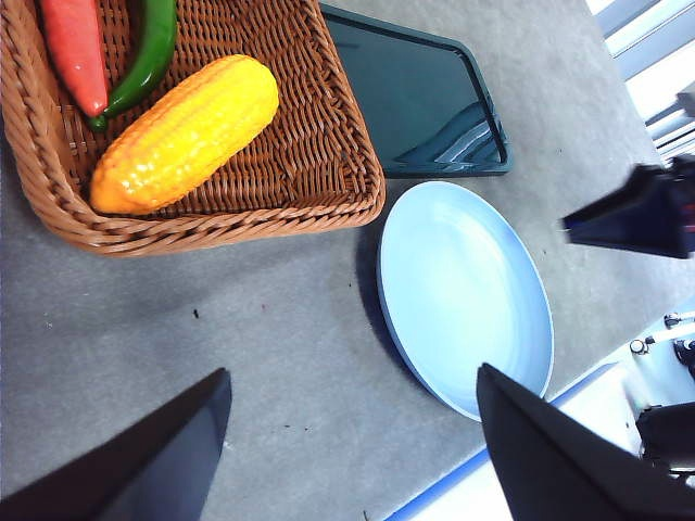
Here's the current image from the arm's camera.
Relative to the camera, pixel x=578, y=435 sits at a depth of 3.4 inches.
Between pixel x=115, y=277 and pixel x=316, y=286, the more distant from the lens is pixel x=316, y=286.
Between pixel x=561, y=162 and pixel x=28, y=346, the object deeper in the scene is pixel x=561, y=162.
